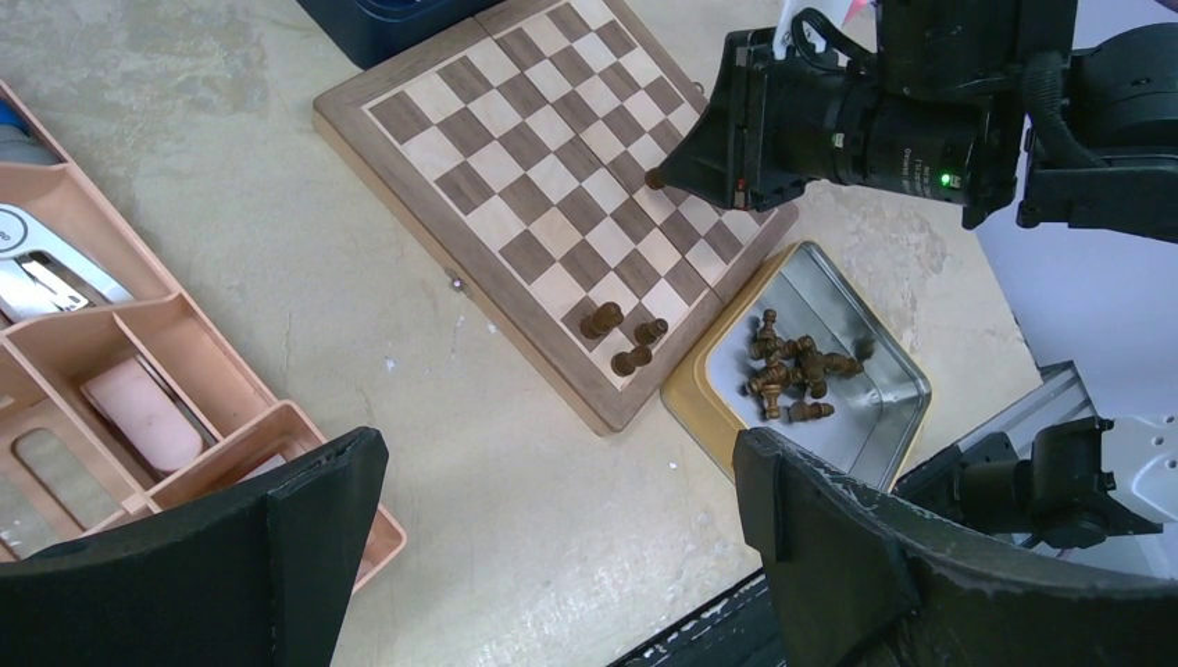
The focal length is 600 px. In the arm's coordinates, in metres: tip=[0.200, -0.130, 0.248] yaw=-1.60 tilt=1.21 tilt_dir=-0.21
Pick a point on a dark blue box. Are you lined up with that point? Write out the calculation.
Dark blue box: pixel (391, 34)
Spot straight below the gripper: (406, 504)
Error right in the picture ≈ -0.050 m
Error up in the picture ≈ 0.292 m
Picture right, in the arm's axes = (cos(yaw), sin(yaw)) = (cos(-1.60), sin(-1.60)) = (-0.029, -1.000)
Picture up, in the arm's axes = (-sin(yaw), cos(yaw)) = (1.000, -0.029)
Move = error right · picture right + error up · picture up = -0.050 · (-0.029, -1.000) + 0.292 · (1.000, -0.029) = (0.293, 0.042) m
Target = tip + move = (0.200, -0.130) + (0.293, 0.042) = (0.493, -0.088) m
Length of the move = √(0.293² + 0.042²) = 0.296 m
Lined up (within 0.02 m)? 0.296 ≥ 0.02, so no
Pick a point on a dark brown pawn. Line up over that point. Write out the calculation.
Dark brown pawn: pixel (607, 318)
Spot straight below the gripper: (406, 504)
Error right in the picture ≈ 0.103 m
Error up in the picture ≈ 0.114 m
Picture right, in the arm's axes = (cos(yaw), sin(yaw)) = (cos(-1.60), sin(-1.60)) = (-0.029, -1.000)
Picture up, in the arm's axes = (-sin(yaw), cos(yaw)) = (1.000, -0.029)
Move = error right · picture right + error up · picture up = 0.103 · (-0.029, -1.000) + 0.114 · (1.000, -0.029) = (0.111, -0.106) m
Target = tip + move = (0.200, -0.130) + (0.111, -0.106) = (0.311, -0.236) m
Length of the move = √(0.111² + (-0.106)²) = 0.153 m
Lined up to begin with (within 0.02 m)? 0.153 ≥ 0.02, so no
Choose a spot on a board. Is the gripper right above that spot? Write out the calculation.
Board: pixel (504, 131)
Spot straight below the gripper: (406, 504)
Error right in the picture ≈ 0.035 m
Error up in the picture ≈ 0.255 m
Picture right, in the arm's axes = (cos(yaw), sin(yaw)) = (cos(-1.60), sin(-1.60)) = (-0.029, -1.000)
Picture up, in the arm's axes = (-sin(yaw), cos(yaw)) = (1.000, -0.029)
Move = error right · picture right + error up · picture up = 0.035 · (-0.029, -1.000) + 0.255 · (1.000, -0.029) = (0.254, -0.042) m
Target = tip + move = (0.200, -0.130) + (0.254, -0.042) = (0.454, -0.172) m
Length of the move = √(0.254² + (-0.042)²) = 0.257 m
Lined up (within 0.02 m)? 0.257 ≥ 0.02, so no
